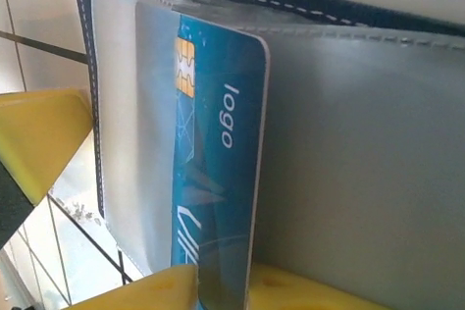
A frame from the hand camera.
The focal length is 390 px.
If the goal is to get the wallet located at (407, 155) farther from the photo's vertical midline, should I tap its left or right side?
Left.

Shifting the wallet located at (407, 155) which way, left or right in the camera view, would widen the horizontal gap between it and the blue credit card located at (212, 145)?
Right.

